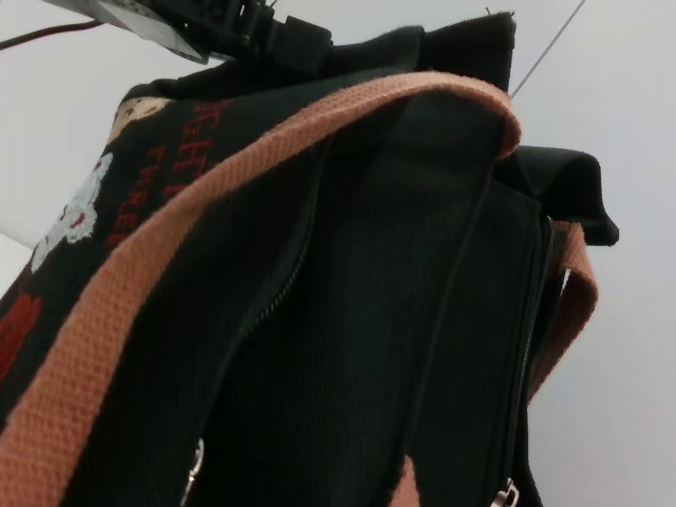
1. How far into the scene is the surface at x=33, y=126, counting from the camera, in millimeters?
about 750mm
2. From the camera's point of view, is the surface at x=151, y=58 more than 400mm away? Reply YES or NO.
YES
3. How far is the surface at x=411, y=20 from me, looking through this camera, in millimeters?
about 721mm
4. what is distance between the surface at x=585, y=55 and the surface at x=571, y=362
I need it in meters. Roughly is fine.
about 0.30m
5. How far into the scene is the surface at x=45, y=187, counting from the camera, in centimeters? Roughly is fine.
about 79cm
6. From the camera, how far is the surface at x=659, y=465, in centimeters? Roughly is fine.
about 47cm
